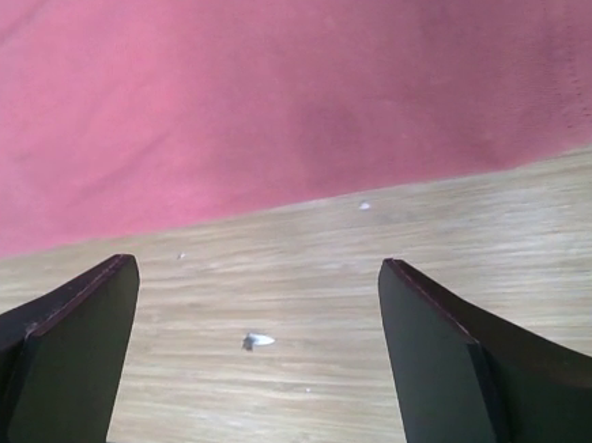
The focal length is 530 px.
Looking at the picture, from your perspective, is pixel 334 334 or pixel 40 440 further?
pixel 334 334

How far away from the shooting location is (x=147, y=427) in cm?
37.1

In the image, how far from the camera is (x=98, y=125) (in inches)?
10.93

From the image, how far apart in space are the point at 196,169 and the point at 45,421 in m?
0.183

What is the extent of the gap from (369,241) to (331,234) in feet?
0.058

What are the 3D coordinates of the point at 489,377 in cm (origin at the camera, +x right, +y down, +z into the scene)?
(2.8, 2.2, 7.9)

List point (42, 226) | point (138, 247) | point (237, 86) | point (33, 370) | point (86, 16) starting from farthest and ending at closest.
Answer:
point (42, 226)
point (138, 247)
point (86, 16)
point (237, 86)
point (33, 370)

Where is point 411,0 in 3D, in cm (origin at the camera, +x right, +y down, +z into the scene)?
(4.1, -7.8, 18.8)

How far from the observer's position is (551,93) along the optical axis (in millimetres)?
181

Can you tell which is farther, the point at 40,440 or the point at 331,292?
the point at 331,292

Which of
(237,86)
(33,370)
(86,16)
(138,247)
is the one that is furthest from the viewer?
(138,247)

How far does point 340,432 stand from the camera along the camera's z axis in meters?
0.288

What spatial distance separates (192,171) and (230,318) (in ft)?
0.276

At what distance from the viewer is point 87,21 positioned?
253mm

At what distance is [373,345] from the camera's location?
0.256 meters

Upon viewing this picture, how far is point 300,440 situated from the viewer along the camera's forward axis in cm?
30.5

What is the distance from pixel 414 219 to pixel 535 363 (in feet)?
0.488

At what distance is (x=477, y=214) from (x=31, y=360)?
0.171 m

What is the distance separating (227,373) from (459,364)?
0.780ft

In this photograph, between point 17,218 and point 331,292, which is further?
point 17,218

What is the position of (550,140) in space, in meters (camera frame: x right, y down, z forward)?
(0.088, -0.028, 0.187)

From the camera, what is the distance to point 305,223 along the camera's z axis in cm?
24.5

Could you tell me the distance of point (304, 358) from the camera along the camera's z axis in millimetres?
278
